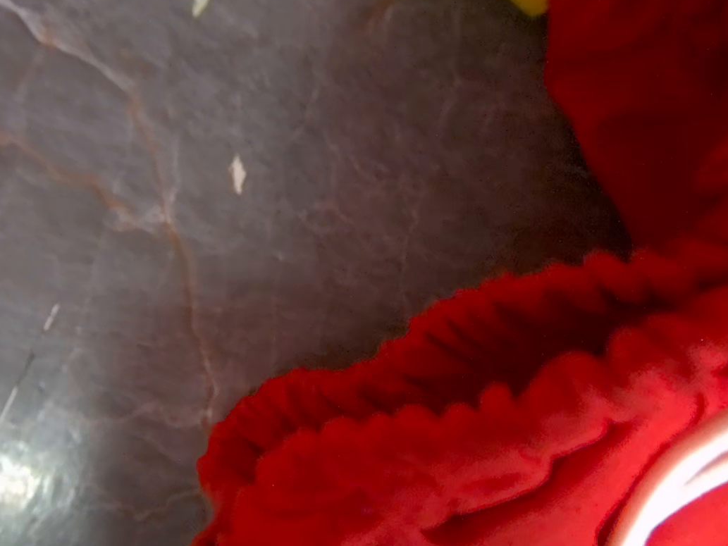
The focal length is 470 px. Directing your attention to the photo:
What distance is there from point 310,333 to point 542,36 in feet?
0.238

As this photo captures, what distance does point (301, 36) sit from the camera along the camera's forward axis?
88 millimetres

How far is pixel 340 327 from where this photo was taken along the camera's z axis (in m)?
0.095

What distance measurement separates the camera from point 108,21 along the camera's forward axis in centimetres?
7.6

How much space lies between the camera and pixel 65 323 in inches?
3.04

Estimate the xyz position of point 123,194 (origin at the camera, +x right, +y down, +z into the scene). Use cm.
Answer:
(-4.3, -1.3, 7.9)

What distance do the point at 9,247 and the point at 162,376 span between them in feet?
0.110

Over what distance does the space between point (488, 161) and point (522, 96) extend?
0.014 metres

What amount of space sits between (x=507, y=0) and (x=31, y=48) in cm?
8.8

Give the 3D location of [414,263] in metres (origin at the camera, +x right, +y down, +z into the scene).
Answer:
(0.009, -0.002, 0.100)

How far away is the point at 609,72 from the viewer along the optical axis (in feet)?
0.339

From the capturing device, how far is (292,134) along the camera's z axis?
89 millimetres

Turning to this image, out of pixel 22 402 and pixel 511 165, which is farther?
pixel 511 165

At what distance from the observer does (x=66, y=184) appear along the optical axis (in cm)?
7.6

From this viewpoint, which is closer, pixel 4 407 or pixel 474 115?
pixel 4 407

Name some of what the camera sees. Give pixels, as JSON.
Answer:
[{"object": "gathered red waistband", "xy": [422, 390]}]

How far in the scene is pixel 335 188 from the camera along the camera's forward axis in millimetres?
93
